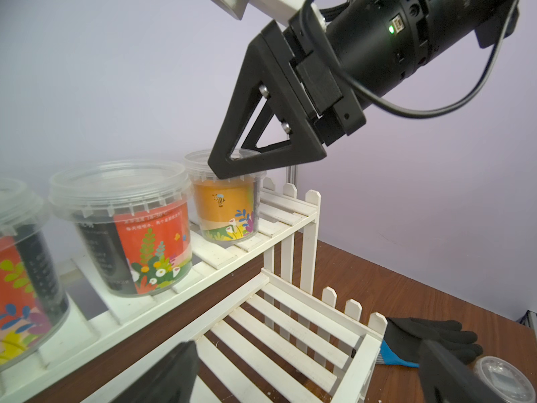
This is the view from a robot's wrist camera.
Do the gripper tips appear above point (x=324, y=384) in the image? Yes
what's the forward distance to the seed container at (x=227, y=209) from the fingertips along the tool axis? 10.1 centimetres
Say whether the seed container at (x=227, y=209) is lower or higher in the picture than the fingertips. Higher
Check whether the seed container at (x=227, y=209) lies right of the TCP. No
